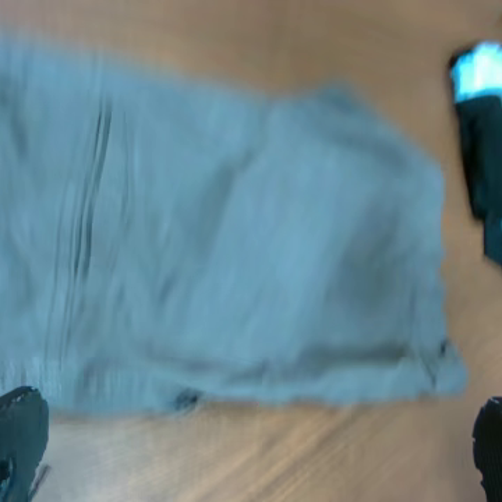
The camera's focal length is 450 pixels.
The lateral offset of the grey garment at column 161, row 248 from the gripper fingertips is 8 cm to the left.
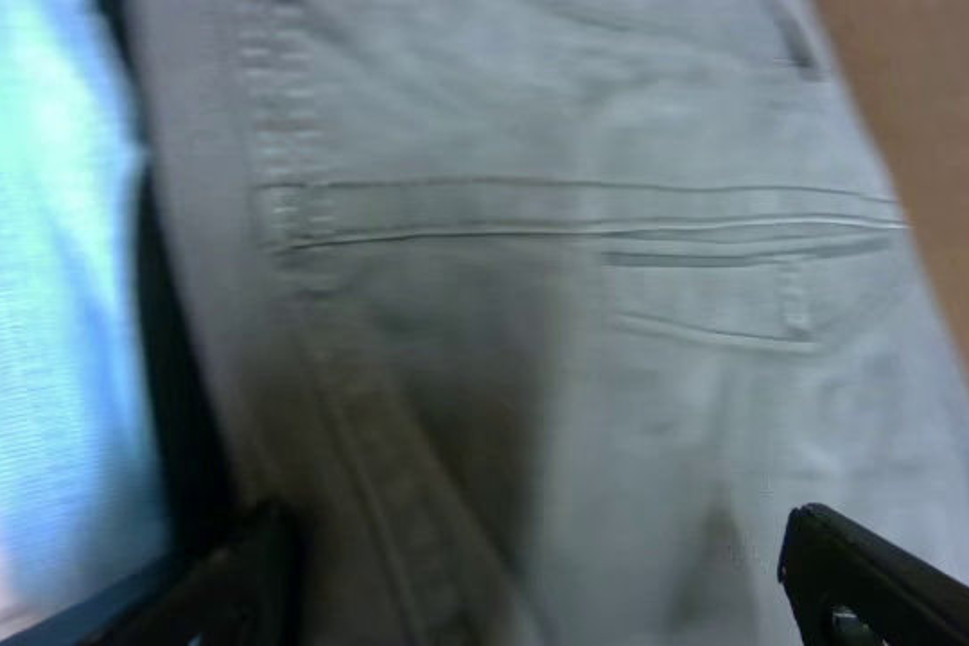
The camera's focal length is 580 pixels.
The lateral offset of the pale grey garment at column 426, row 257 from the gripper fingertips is 2 cm to the left.
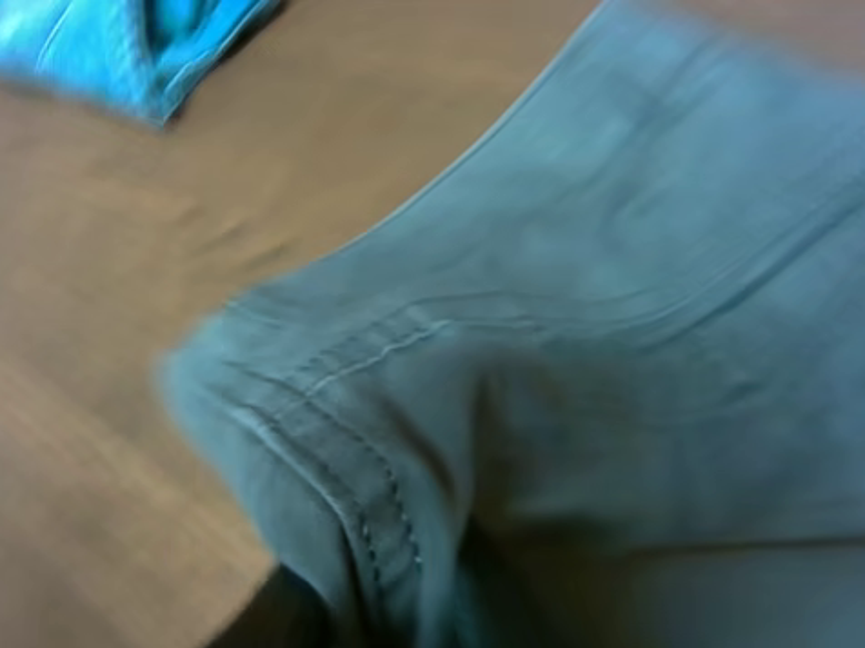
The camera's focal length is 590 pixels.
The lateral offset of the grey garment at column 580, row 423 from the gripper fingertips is 6 cm to the right.
